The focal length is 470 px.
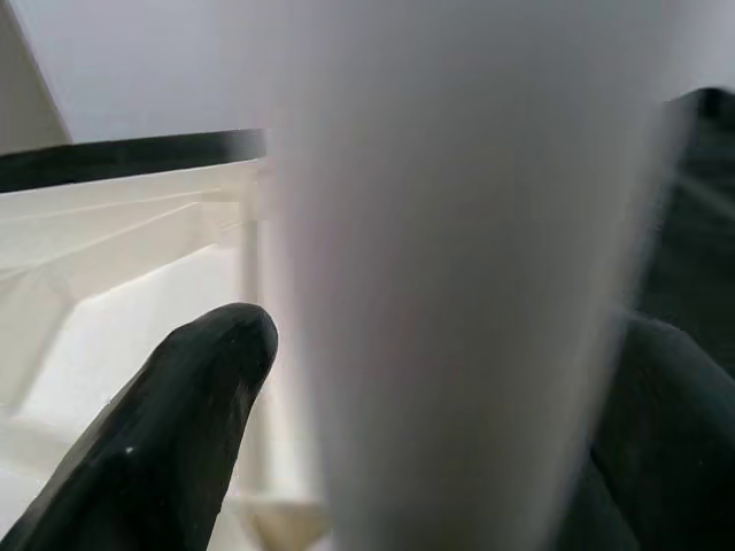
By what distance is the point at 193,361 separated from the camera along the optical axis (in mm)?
69

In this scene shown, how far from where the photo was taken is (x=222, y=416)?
7.5 cm

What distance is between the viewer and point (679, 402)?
0.217ft

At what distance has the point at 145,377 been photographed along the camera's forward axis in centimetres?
6.5

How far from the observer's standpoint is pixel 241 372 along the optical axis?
0.268 ft

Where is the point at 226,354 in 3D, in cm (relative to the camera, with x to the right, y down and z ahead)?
(-2.3, 1.4, 7.6)

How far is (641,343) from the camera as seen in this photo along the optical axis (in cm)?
7.6

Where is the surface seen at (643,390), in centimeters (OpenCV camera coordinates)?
(4.4, 1.9, 7.3)

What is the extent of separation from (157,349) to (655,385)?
85mm

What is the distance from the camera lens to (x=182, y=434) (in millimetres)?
62

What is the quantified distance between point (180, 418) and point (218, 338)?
17mm

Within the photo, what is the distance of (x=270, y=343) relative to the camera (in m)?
0.096

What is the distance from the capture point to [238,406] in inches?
3.40

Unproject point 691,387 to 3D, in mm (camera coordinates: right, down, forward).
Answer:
(47, 17, 67)
